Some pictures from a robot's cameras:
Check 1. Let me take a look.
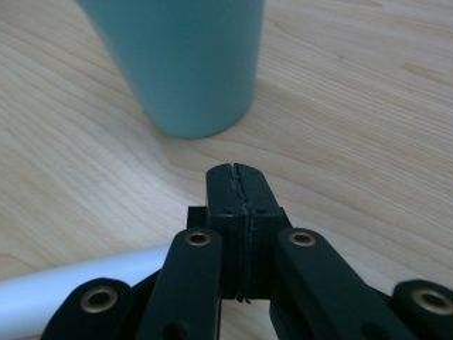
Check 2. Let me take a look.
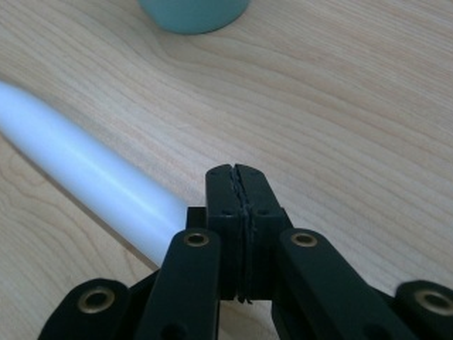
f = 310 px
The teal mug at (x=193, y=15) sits 16.6 cm from the camera.
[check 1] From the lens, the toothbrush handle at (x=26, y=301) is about 10.4 cm away.
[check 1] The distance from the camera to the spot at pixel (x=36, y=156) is 18.1 cm.
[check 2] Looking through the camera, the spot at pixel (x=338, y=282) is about 5.8 cm away.
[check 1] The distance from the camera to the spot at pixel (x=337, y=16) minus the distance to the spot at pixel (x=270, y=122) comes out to 4.6 cm.
